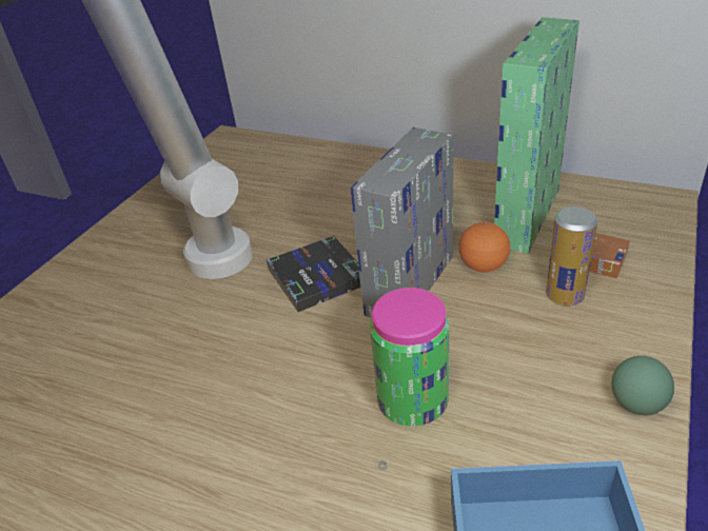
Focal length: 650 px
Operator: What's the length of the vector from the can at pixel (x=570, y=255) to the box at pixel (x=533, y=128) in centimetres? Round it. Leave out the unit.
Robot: 18
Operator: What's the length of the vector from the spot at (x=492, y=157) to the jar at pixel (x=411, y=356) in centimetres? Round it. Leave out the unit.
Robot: 71
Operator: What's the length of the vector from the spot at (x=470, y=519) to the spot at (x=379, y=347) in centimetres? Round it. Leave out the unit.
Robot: 19
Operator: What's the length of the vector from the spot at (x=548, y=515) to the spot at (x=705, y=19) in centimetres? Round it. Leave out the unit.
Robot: 80
